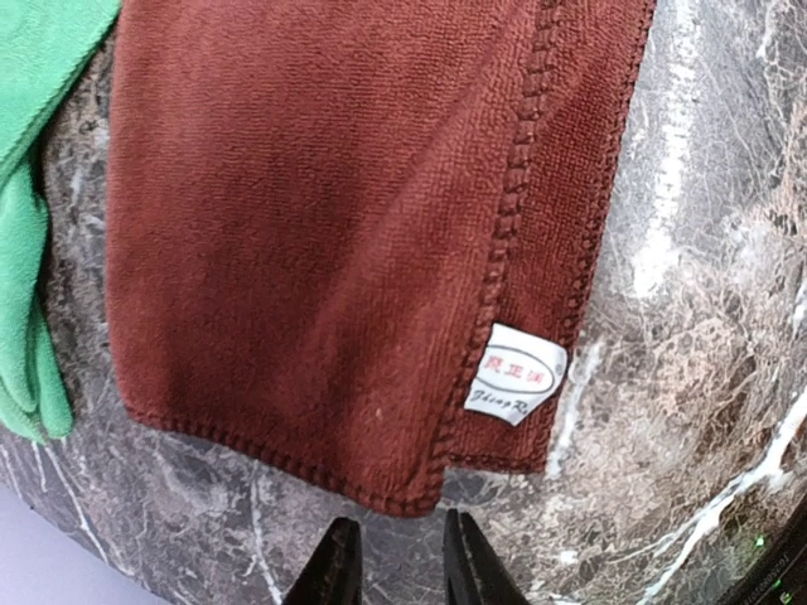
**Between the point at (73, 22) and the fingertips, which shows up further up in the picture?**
the point at (73, 22)

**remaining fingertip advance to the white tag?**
1.0 in

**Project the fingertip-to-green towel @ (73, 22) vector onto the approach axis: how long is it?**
3.0 in

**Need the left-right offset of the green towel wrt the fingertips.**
left 4.8 in

